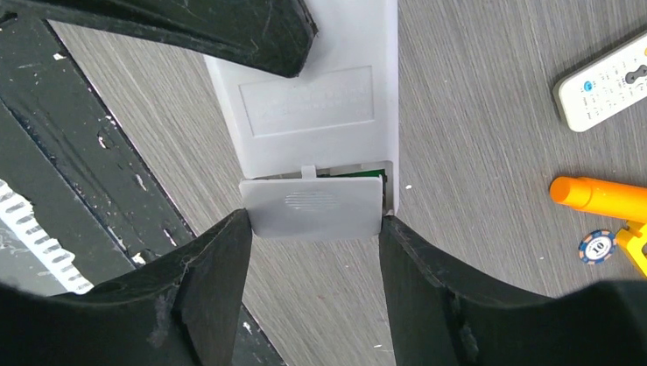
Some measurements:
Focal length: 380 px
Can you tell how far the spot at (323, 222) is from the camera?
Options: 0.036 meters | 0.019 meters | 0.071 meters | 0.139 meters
0.139 meters
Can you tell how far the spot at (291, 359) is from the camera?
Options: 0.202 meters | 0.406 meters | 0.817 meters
0.406 meters
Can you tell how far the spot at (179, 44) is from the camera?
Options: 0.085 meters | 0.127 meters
0.085 meters
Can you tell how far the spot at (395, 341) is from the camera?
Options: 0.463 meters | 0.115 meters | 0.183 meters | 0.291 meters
0.115 meters
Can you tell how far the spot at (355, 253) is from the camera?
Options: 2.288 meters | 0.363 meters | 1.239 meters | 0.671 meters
0.363 meters
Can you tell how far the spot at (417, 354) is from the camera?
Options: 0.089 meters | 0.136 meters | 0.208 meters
0.089 meters
